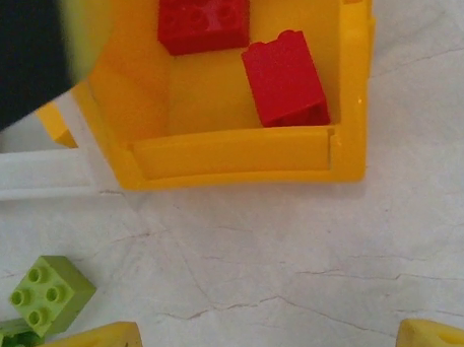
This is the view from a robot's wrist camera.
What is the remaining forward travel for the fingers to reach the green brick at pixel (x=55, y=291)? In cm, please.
The green brick at pixel (x=55, y=291): 10.1 centimetres.
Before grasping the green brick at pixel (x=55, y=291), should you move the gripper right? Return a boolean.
false
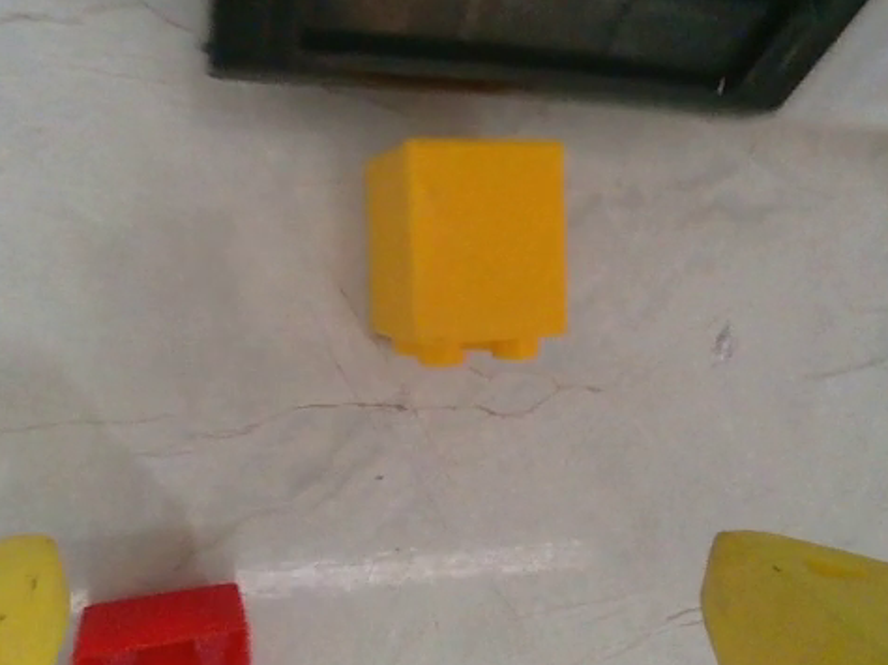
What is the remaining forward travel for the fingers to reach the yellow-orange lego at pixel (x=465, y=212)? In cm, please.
The yellow-orange lego at pixel (x=465, y=212): 6.2 centimetres.
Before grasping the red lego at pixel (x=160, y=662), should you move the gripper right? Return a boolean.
false
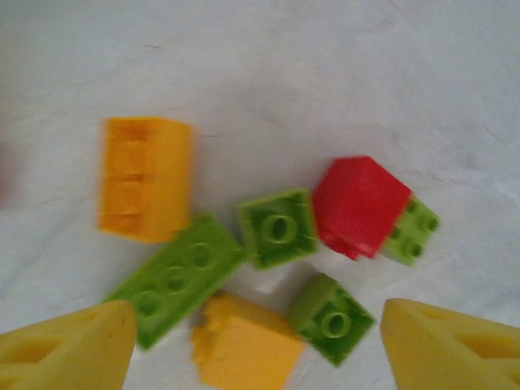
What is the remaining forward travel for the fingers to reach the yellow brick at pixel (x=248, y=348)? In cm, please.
The yellow brick at pixel (x=248, y=348): 2.5 centimetres.
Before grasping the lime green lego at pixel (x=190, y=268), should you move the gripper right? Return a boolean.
false
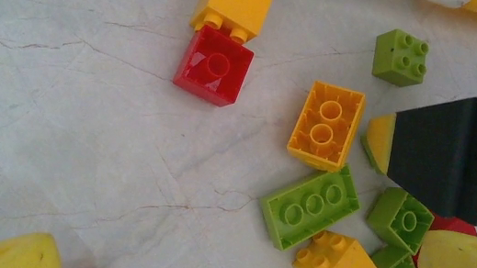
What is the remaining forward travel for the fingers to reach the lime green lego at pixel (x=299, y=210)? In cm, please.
The lime green lego at pixel (x=299, y=210): 10.1 centimetres.
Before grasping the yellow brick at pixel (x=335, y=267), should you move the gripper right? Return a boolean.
true
